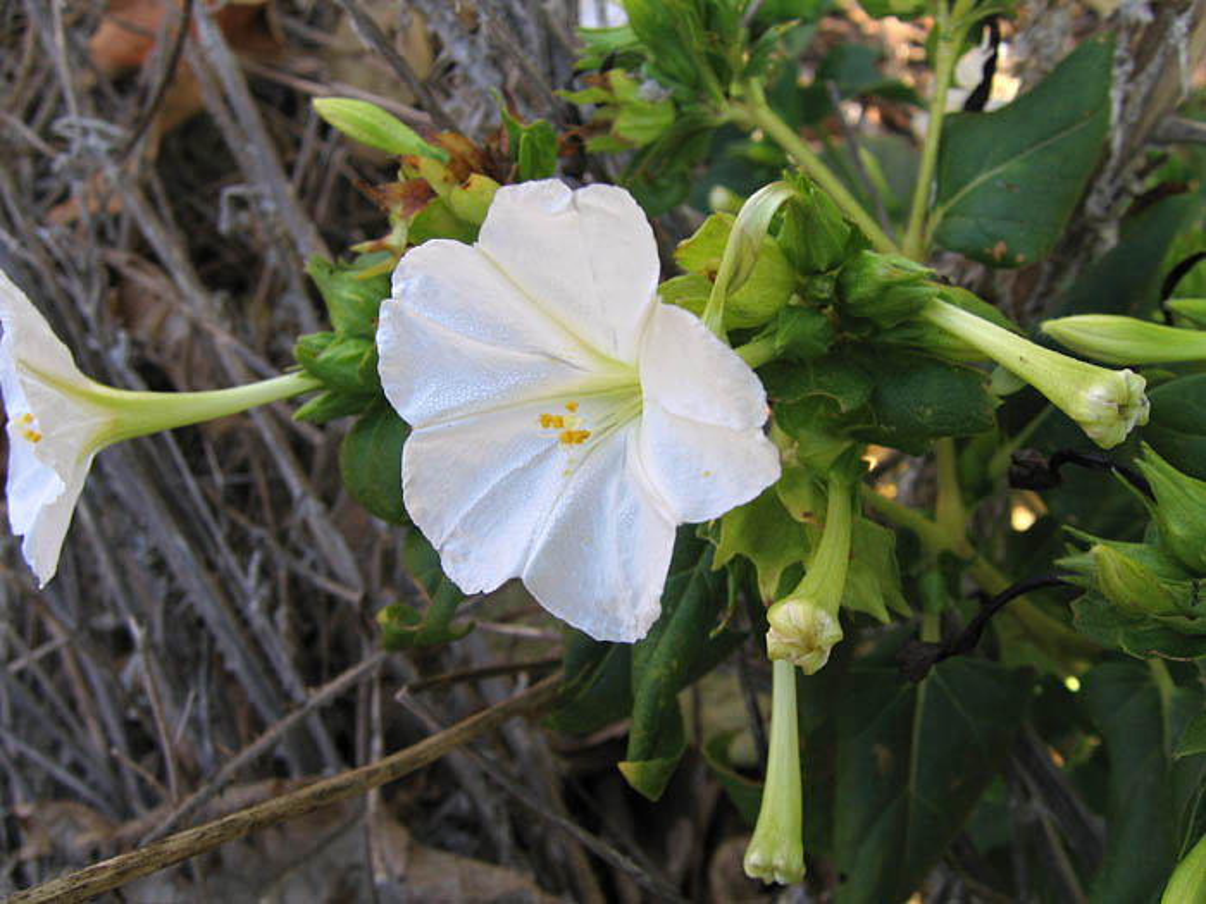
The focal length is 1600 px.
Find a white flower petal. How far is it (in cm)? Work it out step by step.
Position in the image: (471, 338)
Edge pixels: (381, 310), (633, 379)
Span in the image = √((633 − 381)² + (379 − 310)²) = 261 px
Real span ≈ 1.7 cm
Depth = focal length × real span / span in the image = 1600 × 1.7 / 261 = 10.4 cm
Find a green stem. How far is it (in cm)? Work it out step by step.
Position in the image: (989, 582)
Edge pixels: (864, 484), (1084, 660)
Span in the image = √((1084 − 864)² + (660 − 484)²) = 282 px
Real span ≈ 2.5 cm
Depth = focal length × real span / span in the image = 1600 × 2.5 / 282 = 14.2 cm
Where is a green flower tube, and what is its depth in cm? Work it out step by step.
Position in the image: (1055, 376)
Edge pixels: (926, 305), (1146, 422)
Span in the image = √((1146 − 926)² + (422 − 305)²) = 249 px
Real span ≈ 1.5 cm
Depth = focal length × real span / span in the image = 1600 × 1.5 / 249 = 9.6 cm
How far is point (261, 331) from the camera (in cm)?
18.4
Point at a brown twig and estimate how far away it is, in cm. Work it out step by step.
Position in the image: (278, 806)
Edge pixels: (9, 899), (557, 687)
Span in the image = √((557 − 9)² + (899 − 687)²) = 588 px
Real span ≈ 4.5 cm
Depth = focal length × real span / span in the image = 1600 × 4.5 / 588 = 12.2 cm
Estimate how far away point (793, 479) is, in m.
0.11
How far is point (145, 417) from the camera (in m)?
0.12
